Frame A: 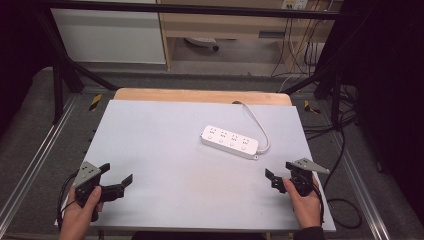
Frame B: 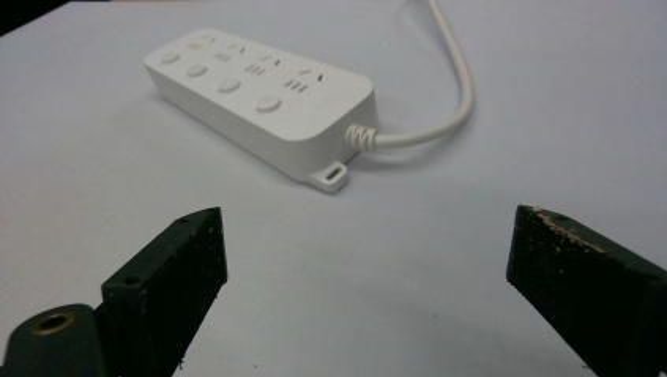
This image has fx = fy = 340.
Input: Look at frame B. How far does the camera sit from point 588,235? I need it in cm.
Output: 7.4 cm
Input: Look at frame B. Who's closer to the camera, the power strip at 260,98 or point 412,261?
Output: Point 412,261
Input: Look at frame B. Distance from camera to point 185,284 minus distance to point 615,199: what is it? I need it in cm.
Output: -9.0 cm
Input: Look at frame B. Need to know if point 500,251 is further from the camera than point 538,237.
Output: Yes
